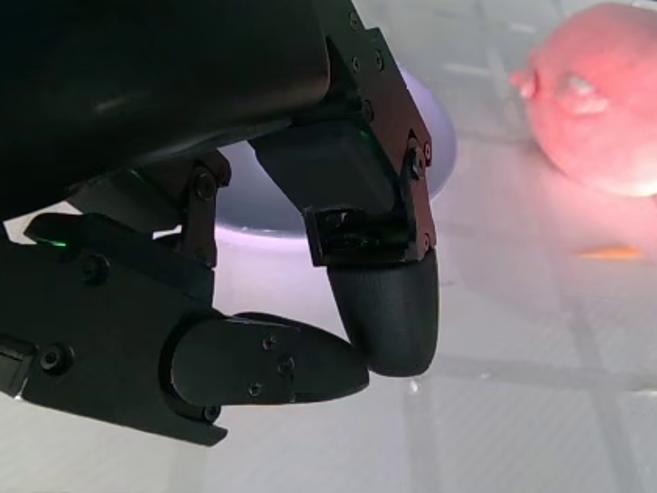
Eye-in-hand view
What's the camera depth reading for the surface at <390, 392>? Answer in a sentence.

The range from the camera to the surface at <390, 392> is 0.255 metres.

I need to know which is nearer the camera, the surface at <626, 41> or the surface at <474, 370>. Answer in a sentence.

When the surface at <626, 41> and the surface at <474, 370> are compared by distance to the camera, the closer is the surface at <474, 370>.

By what amount is the surface at <290, 456> deeper than the surface at <186, 10>? Answer in a sentence.

Relative to the surface at <186, 10>, the surface at <290, 456> is further back by 0.157 metres.

How much more remote from the camera is the surface at <548, 370> than the surface at <74, 72>? Answer in a sentence.

Compared with the surface at <74, 72>, the surface at <548, 370> is farther from the lens by 0.214 metres.

